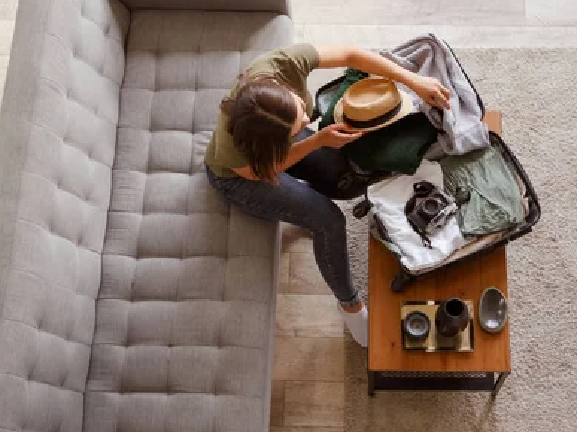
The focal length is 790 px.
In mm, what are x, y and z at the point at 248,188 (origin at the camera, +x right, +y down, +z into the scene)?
(-116, -80, 2302)

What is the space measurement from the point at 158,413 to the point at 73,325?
340 mm

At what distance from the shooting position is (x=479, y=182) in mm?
2262

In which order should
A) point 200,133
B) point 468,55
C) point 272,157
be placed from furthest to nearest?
1. point 468,55
2. point 200,133
3. point 272,157

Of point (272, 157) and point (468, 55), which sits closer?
point (272, 157)

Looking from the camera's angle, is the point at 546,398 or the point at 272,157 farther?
the point at 546,398

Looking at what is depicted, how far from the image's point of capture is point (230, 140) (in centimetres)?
215

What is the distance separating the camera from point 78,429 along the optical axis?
224cm

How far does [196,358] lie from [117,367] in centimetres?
23

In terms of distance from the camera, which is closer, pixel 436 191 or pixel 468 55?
pixel 436 191

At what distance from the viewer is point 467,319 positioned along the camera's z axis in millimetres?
2157

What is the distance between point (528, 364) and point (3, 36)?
234 centimetres

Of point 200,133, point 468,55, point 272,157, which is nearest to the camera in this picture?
point 272,157

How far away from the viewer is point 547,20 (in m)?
3.03

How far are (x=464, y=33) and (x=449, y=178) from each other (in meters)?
0.98

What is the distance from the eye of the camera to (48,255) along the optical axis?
2174 mm

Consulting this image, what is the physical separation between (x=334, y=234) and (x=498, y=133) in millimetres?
585

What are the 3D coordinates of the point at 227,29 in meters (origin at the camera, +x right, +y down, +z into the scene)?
(-0.20, -0.62, 2.62)

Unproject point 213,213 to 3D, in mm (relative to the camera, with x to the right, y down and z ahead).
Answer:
(-224, -7, 2403)

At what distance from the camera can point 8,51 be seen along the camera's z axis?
10.3ft

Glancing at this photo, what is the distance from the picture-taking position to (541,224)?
277cm

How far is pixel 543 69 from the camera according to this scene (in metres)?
2.94

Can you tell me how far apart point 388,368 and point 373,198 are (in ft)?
1.61
